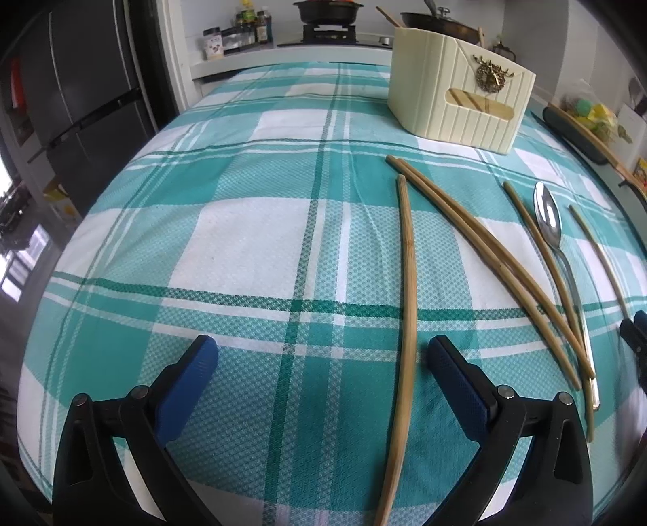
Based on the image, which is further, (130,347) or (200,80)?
(200,80)

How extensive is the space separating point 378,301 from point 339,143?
0.165m

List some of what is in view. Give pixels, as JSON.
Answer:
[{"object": "steel spoon", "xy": [549, 221]}, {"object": "dark fridge", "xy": [81, 101]}]

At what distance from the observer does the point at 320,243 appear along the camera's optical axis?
0.481 ft

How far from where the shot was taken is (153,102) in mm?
512

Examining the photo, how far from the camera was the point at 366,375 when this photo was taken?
10.3 centimetres

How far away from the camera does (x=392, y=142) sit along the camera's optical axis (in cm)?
22.3

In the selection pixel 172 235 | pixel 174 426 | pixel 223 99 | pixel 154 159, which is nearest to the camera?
pixel 174 426

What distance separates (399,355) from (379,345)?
0.011 metres

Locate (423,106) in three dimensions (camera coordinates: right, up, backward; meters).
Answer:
(0.107, 0.170, -0.206)

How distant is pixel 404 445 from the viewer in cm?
8.1

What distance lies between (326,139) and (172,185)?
0.506 ft

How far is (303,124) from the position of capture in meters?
0.247

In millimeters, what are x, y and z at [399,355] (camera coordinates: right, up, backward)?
(36, -41, -108)

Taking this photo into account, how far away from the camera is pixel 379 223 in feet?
0.513

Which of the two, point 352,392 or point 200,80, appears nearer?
point 352,392

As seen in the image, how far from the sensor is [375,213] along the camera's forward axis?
161 millimetres
